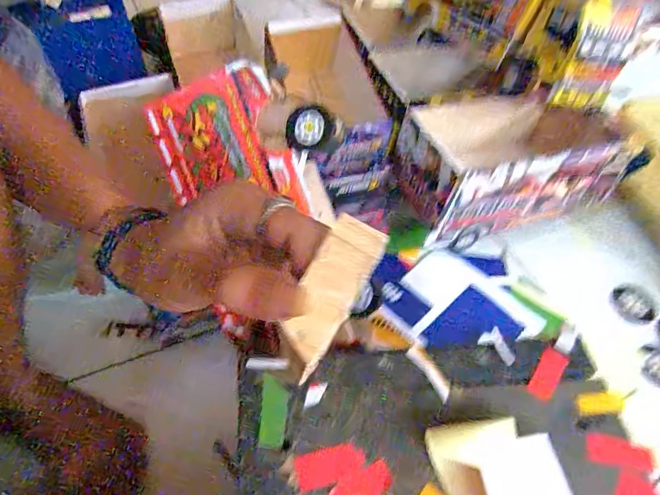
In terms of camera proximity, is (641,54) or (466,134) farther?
(641,54)

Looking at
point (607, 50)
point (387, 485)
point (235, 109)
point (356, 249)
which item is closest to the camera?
point (356, 249)

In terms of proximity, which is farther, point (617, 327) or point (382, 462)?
point (617, 327)

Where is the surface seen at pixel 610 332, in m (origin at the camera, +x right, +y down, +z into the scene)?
(0.364, 0.111, 0.585)

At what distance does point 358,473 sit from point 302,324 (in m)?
0.172

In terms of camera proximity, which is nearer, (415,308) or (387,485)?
(387,485)

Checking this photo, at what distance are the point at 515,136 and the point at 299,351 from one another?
567 millimetres

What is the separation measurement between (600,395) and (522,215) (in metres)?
0.306

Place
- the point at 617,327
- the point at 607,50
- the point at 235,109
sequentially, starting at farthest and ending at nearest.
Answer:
1. the point at 617,327
2. the point at 607,50
3. the point at 235,109

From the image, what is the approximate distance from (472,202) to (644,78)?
2.467 feet

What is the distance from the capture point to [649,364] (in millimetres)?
562

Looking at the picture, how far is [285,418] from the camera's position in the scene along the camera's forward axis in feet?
1.003

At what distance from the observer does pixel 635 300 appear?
1.983 feet

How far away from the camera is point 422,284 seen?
0.612 metres

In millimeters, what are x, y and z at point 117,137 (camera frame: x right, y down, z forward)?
(-220, -113, 418)

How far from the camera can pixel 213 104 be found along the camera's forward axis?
41.5 centimetres

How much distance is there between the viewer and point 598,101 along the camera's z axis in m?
0.553

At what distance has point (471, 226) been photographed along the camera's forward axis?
1.883 ft

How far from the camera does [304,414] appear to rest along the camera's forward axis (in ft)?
1.013

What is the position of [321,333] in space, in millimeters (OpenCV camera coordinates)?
(-4, 35, 169)

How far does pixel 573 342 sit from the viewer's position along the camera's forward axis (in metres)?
0.356

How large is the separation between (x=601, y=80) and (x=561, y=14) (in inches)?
3.49
